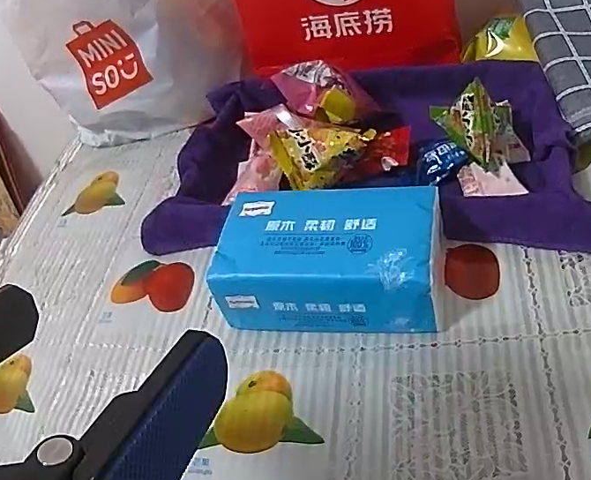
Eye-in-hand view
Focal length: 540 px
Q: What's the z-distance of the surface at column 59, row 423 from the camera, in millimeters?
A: Depth: 384 mm.
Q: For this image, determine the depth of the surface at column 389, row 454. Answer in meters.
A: The surface at column 389, row 454 sits about 0.302 m away.
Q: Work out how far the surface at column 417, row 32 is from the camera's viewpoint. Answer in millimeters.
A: That's 507 mm.
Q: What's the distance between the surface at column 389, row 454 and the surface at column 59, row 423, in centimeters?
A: About 25.6 cm apart.
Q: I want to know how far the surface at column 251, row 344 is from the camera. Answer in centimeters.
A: Roughly 38.9 cm.
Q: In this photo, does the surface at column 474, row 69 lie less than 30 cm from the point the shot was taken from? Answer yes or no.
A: no
